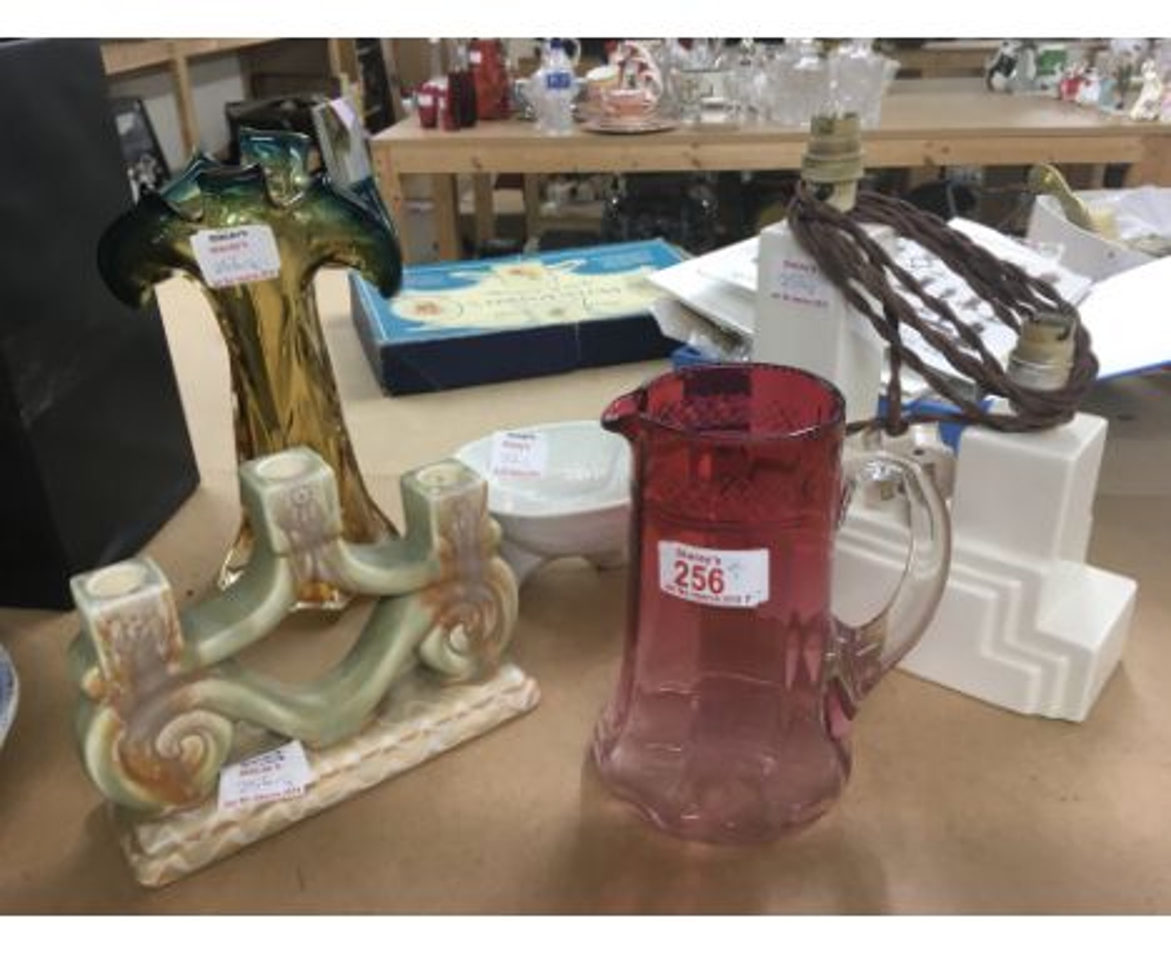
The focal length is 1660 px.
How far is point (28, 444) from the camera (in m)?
0.866
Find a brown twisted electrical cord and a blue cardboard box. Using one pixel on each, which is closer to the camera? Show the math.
Brown twisted electrical cord: pixel (942, 336), depth: about 75.7 cm
Blue cardboard box: pixel (514, 316), depth: about 119.5 cm
Depths: 75.7 < 119.5
Closer to the camera: brown twisted electrical cord
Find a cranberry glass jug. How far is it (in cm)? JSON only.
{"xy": [749, 601], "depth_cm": 73.0}
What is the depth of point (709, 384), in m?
0.779
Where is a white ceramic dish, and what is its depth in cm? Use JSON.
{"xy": [561, 496], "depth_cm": 90.1}
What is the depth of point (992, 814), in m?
0.767
